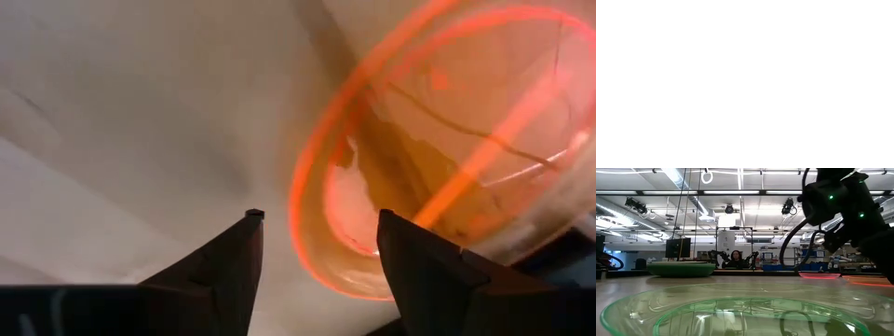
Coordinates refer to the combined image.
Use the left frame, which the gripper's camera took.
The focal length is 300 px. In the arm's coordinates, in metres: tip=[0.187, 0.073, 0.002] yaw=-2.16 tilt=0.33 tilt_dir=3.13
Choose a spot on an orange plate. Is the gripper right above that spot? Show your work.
Orange plate: pixel (438, 150)
Going straight down, the gripper lands at: (313, 189)
Error right in the image ~ 0.054 m
Error up in the image ~ 0.012 m
Image right, in the arm's axes = (cos(yaw), sin(yaw)) = (cos(-2.16), sin(-2.16)) = (-0.556, -0.831)
Image up, in the arm's axes = (-sin(yaw), cos(yaw)) = (0.831, -0.556)
Move = error right * image right + error up * image up = 0.054 * (-0.556, -0.831) + 0.012 * (0.831, -0.556) = (-0.020, -0.052) m
Goal = tip + move = (0.187, 0.073) + (-0.020, -0.052) = (0.167, 0.021) m
Length of the move = sqrt((-0.020)**2 + (-0.052)**2) = 0.056 m
Lined up (within 0.02 m)? 0.056 >= 0.02, so no
